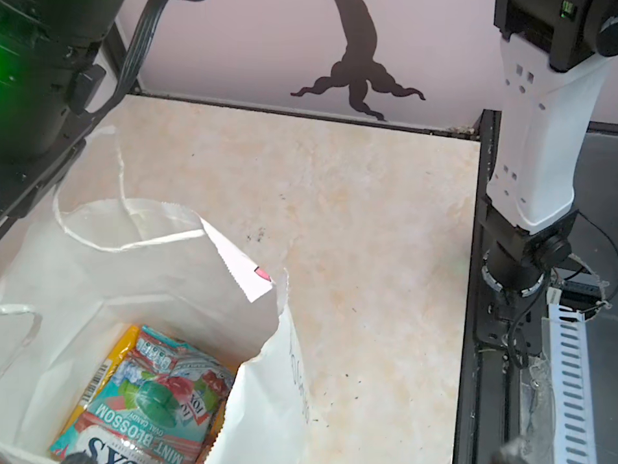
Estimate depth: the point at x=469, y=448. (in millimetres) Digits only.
458
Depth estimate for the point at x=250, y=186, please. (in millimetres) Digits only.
702
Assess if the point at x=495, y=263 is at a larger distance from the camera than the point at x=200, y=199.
no
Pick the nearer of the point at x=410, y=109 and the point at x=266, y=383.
point at x=266, y=383
